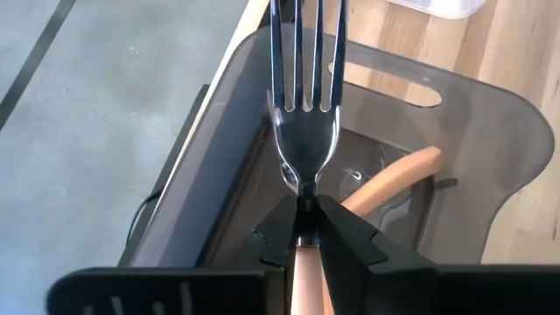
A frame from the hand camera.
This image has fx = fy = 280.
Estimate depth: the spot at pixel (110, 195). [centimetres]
107.6 cm
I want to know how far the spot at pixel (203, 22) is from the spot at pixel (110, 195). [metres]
0.795 m
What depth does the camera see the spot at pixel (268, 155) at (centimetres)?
18.5 cm
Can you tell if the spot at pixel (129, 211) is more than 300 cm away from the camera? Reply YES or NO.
NO
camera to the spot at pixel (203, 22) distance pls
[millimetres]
1189 mm
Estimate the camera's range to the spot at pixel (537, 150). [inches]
6.9 in
